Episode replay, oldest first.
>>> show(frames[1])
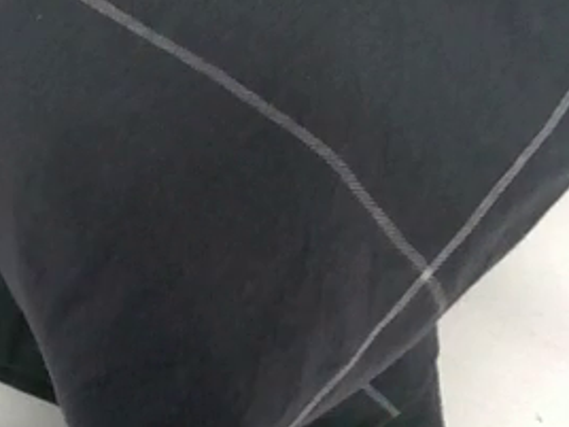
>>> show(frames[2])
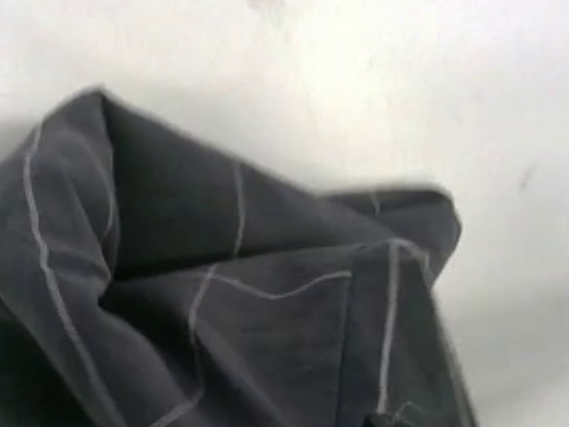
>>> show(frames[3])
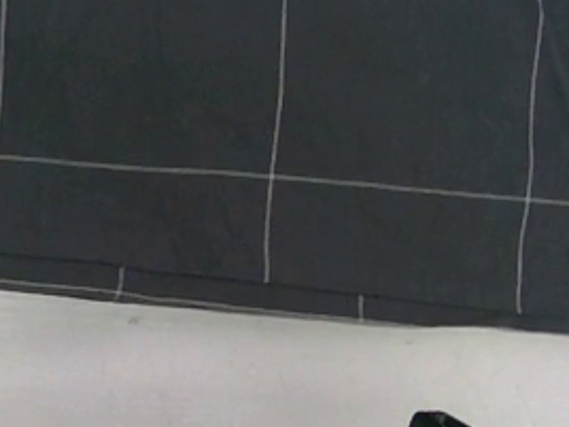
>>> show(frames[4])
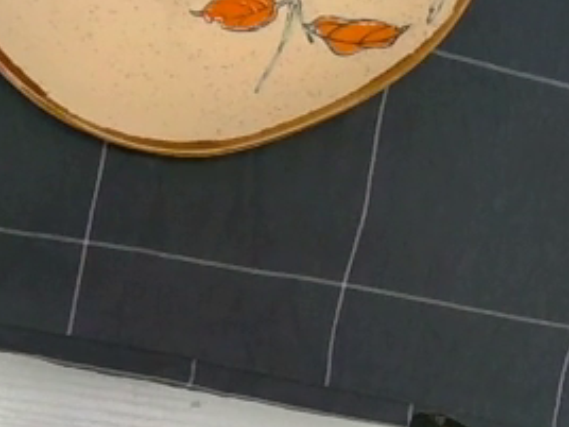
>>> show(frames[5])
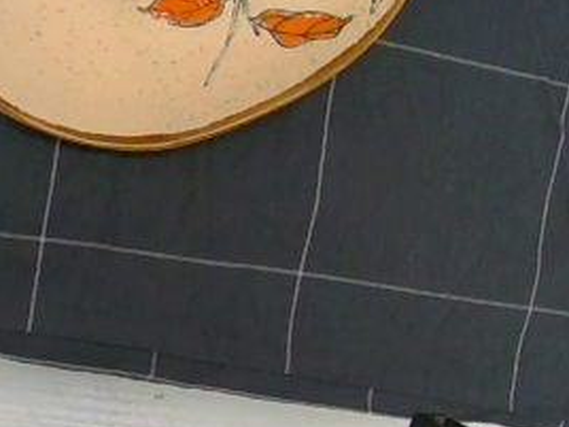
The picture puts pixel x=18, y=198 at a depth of 27.9cm.
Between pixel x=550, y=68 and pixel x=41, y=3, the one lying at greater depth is pixel x=550, y=68.
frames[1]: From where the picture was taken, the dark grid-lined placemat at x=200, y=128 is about 12.1cm away.
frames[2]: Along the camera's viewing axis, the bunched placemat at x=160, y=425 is 18.6cm out.
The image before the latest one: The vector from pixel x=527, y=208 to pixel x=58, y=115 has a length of 17.8cm.
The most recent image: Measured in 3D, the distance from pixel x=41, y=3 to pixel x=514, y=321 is 21.5cm.
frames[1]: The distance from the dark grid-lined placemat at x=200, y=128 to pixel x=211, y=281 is 2.3cm.
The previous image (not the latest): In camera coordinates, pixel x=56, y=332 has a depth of 27.9cm.
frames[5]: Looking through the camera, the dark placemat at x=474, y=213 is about 33.4cm away.
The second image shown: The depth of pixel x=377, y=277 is 24.0cm.
